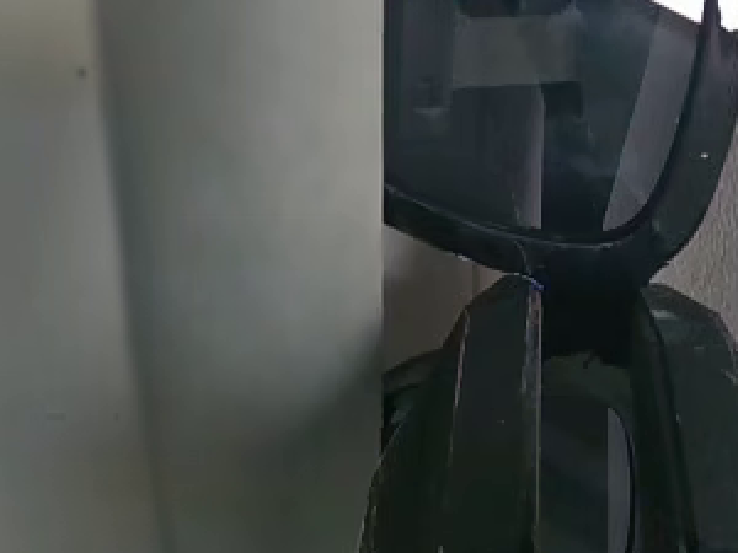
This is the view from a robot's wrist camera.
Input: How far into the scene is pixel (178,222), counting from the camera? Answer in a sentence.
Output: It's 107 mm away.
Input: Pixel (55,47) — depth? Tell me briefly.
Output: About 103 mm from the camera.
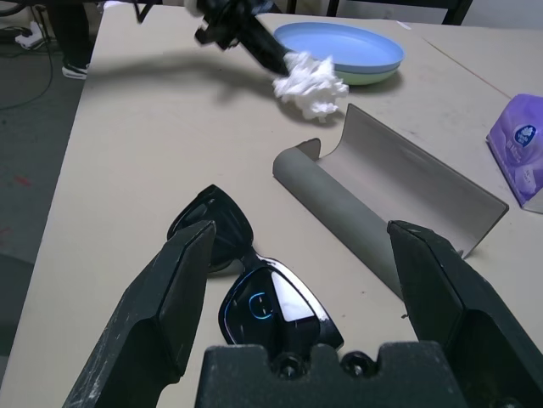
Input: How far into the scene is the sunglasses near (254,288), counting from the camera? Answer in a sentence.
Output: It's 190 mm away.
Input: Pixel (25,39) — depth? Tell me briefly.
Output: About 2015 mm from the camera.
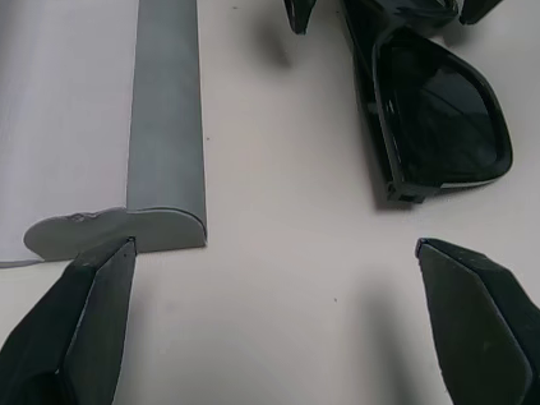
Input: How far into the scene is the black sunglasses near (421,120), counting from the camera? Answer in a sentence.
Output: It's 176 mm away.
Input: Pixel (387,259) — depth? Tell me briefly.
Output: About 161 mm from the camera.
